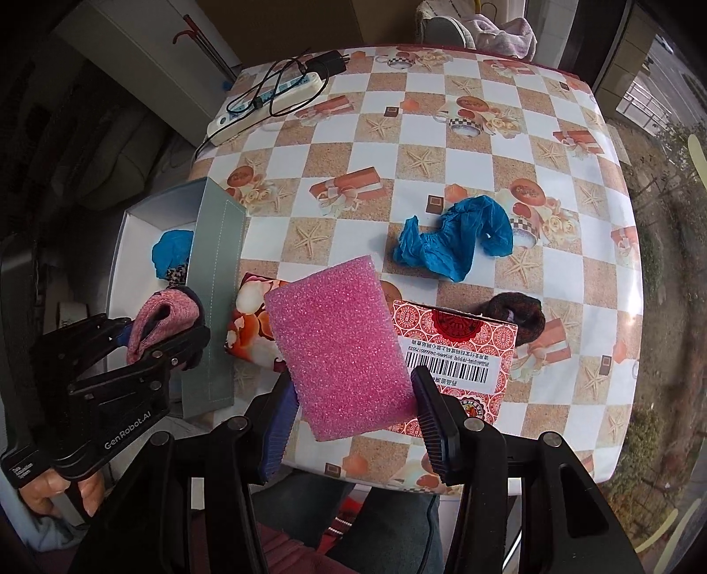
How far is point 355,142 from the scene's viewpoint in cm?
34.9

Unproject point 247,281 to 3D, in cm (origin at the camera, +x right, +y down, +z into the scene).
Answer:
(-11.9, -2.2, 28.1)

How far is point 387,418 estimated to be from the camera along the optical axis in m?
0.10

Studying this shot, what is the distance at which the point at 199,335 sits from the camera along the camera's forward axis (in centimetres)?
16.4

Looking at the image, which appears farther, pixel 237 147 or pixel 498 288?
pixel 237 147

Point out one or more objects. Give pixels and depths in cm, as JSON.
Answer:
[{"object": "white power strip", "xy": [270, 102], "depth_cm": 36.1}, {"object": "peach-print carton", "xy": [252, 322], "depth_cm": 26.8}, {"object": "dark scrunchie", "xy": [522, 314], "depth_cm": 22.3}, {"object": "checkered table", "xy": [442, 133], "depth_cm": 32.5}, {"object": "blue crumpled cloth", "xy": [455, 243], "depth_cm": 29.0}, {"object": "pink foam sponge", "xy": [340, 349], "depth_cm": 10.5}]

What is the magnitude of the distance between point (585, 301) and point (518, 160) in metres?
0.21

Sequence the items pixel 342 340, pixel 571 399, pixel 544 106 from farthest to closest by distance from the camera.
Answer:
1. pixel 544 106
2. pixel 571 399
3. pixel 342 340

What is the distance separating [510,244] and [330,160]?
26.5 centimetres

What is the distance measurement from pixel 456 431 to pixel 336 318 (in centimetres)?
6.0

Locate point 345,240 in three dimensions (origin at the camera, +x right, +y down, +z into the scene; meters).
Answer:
(-0.013, -0.075, 0.331)

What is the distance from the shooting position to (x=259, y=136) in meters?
0.39

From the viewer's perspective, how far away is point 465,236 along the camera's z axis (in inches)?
10.87

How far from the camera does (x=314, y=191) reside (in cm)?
35.1

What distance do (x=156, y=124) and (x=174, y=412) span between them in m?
1.67

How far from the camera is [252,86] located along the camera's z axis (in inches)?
16.75

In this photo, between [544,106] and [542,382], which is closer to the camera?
[542,382]

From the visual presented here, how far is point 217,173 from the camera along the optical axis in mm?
399
